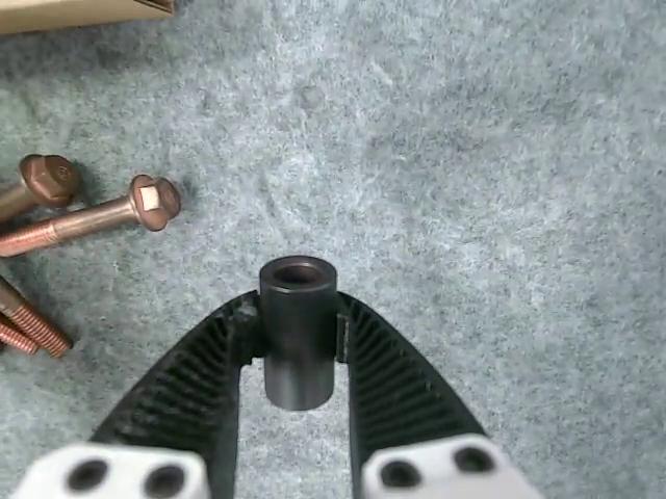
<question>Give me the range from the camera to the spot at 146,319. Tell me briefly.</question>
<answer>Estimated at 7.5 inches.</answer>
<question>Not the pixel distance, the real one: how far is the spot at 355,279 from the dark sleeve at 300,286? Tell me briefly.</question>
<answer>Somewhere around 2.6 inches.</answer>
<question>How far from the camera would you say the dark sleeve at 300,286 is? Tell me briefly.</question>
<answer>Approximately 4.6 inches.</answer>
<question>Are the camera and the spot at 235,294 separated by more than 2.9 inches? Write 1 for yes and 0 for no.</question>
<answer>1</answer>
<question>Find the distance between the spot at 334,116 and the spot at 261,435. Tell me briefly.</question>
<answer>About 5.4 inches, straight-line.</answer>
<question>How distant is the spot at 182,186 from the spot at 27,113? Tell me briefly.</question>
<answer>About 2.3 inches.</answer>
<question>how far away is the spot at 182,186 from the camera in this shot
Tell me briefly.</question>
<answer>Around 6.7 inches.</answer>
